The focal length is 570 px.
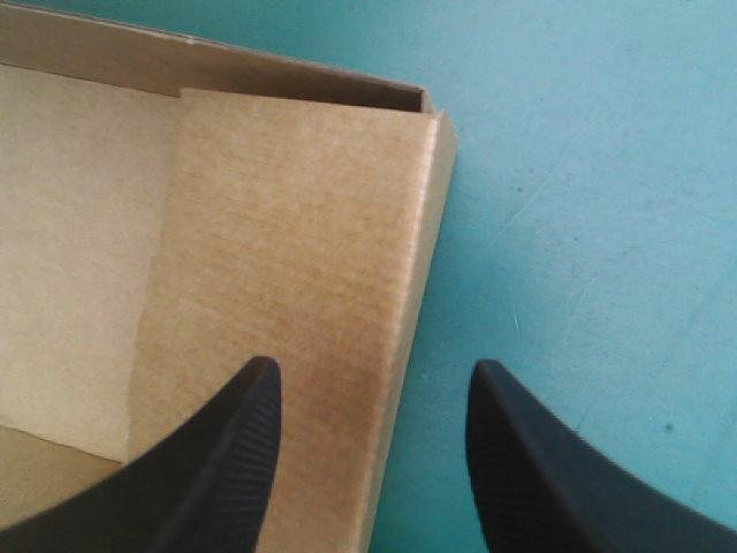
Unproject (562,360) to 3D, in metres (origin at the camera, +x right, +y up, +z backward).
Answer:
(0.084, -0.048, -0.247)

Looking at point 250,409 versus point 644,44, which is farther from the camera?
point 644,44

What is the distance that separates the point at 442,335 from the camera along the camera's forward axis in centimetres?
25.6

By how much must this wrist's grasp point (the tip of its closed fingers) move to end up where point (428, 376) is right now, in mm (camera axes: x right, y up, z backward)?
(27, -25, -135)

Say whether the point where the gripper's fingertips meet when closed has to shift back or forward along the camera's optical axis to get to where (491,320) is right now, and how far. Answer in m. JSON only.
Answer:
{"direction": "forward", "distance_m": 0.130}

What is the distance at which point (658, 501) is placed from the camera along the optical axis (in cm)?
7.2

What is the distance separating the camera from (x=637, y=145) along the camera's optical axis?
24.0 centimetres

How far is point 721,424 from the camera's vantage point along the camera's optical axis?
236 millimetres

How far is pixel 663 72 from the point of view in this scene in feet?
0.78

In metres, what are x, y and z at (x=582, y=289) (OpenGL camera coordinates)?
(0.092, -0.017, -0.245)

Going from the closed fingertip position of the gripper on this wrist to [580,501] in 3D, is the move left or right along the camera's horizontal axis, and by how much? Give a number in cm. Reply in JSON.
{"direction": "right", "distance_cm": 2.5}

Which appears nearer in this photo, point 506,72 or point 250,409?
point 250,409

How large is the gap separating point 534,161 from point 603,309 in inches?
2.74

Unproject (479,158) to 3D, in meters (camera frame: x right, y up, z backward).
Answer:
(0.049, 0.040, -0.251)

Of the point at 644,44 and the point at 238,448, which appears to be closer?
the point at 238,448

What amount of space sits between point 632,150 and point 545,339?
8.8 centimetres

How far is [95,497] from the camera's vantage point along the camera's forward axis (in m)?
0.07

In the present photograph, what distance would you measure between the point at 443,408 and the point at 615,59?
0.17m

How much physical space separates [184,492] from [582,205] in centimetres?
21.3

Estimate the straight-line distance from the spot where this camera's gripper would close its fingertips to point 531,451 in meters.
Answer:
0.04

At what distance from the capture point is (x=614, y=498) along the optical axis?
72 mm

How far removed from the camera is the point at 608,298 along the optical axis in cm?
24.3

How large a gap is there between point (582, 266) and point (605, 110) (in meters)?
0.07

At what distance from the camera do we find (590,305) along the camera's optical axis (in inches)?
9.63

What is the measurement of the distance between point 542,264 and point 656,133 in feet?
0.23
